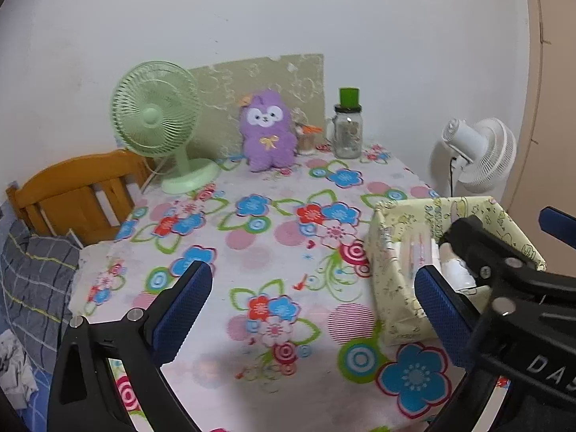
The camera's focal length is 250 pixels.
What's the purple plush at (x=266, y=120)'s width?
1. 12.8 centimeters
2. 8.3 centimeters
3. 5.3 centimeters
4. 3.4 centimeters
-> 1.
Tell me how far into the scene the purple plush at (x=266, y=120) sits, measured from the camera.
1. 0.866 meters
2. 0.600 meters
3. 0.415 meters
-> 2.
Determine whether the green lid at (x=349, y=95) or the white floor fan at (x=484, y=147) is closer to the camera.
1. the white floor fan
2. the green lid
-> 2.
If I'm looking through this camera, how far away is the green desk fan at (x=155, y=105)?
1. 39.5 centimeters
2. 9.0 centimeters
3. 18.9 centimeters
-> 1.
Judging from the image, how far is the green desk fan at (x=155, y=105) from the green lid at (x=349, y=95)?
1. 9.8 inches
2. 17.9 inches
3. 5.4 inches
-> 2.
